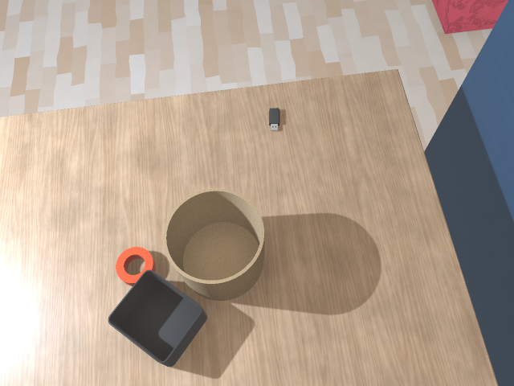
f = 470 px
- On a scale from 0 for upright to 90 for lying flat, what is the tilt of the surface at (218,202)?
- ~1°
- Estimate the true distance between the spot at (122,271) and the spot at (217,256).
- ~5.6 inches
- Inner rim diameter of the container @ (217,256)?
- ~5.0 inches
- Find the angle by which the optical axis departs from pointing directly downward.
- ~26°
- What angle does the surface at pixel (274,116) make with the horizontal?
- ~0°
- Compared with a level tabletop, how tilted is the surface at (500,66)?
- ~90°
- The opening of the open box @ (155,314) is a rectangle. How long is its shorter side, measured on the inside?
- ~3.4 inches
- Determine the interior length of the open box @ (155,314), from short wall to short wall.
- ~3.9 inches
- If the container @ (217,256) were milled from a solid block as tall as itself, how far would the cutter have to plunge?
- ~4.2 inches
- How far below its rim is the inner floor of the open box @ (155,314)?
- ~2.0 inches
